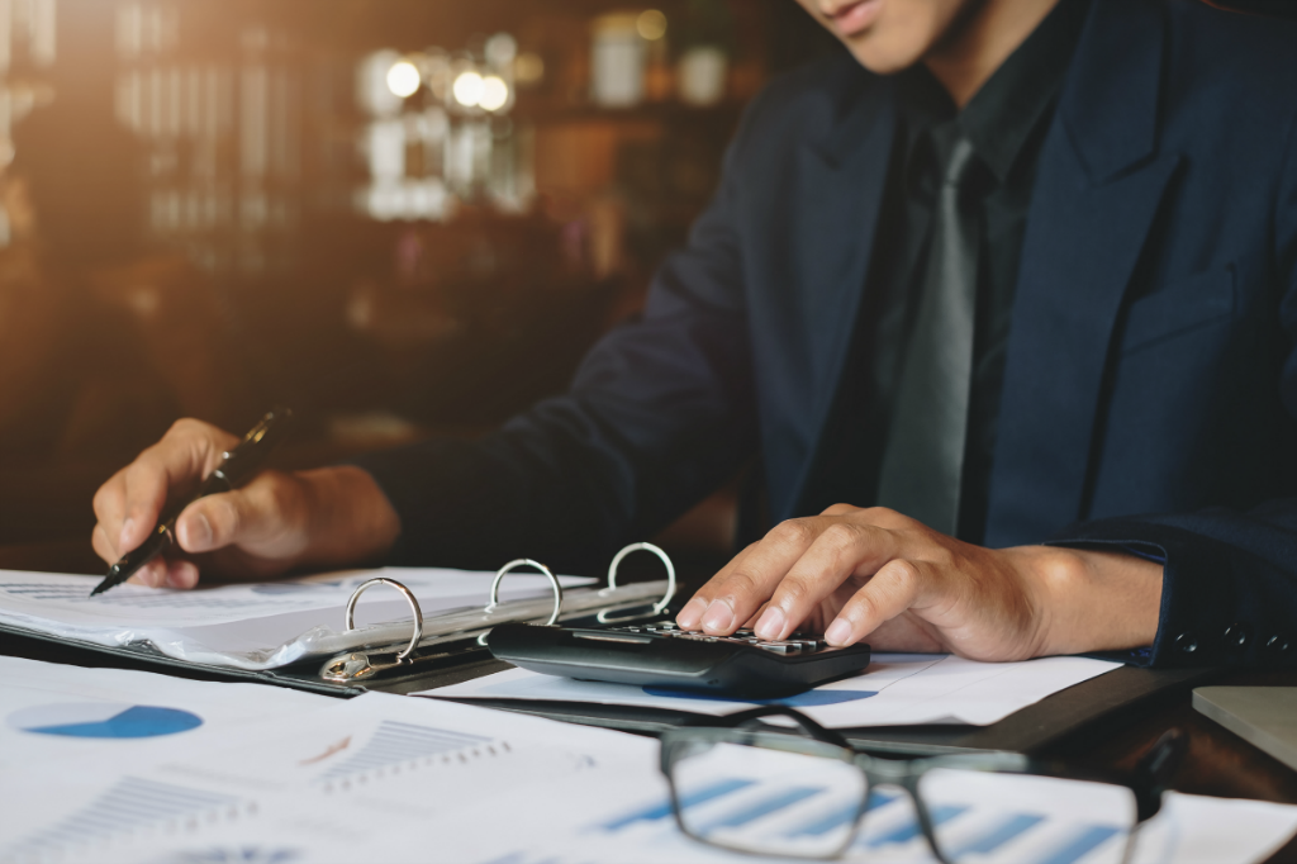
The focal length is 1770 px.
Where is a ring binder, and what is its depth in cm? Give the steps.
Position in the image: (480, 623)
Opposite edges: (322, 667), (674, 577)
Apparent span = √((674 - 322)² + (667 - 577)²) = 363 px
Physical span ≈ 15.3 cm
Distance = focal length · physical span / apparent span = 1770 · 15.3 / 363 = 74.6 cm
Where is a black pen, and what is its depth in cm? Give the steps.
Position in the image: (217, 482)
Opposite edges: (93, 596), (291, 414)
Apparent span = √((291 - 93)² + (596 - 414)²) = 269 px
Physical span ≈ 14.0 cm
Distance = focal length · physical span / apparent span = 1770 · 14.0 / 269 = 92.1 cm
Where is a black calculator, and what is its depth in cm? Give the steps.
Position in the image: (679, 658)
Opposite edges: (487, 645), (863, 670)
Apparent span = √((863 - 487)² + (670 - 645)²) = 377 px
Physical span ≈ 14.0 cm
Distance = focal length · physical span / apparent span = 1770 · 14.0 / 377 = 65.7 cm
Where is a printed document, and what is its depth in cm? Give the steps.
Position in the image: (835, 701)
Opposite edges: (431, 696), (1116, 664)
Apparent span = √((1116 - 431)² + (696 - 664)²) = 686 px
Physical span ≈ 25.9 cm
Distance = focal length · physical span / apparent span = 1770 · 25.9 / 686 = 66.8 cm
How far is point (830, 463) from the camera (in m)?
1.209
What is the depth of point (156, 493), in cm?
89.5
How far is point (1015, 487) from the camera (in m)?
1.093
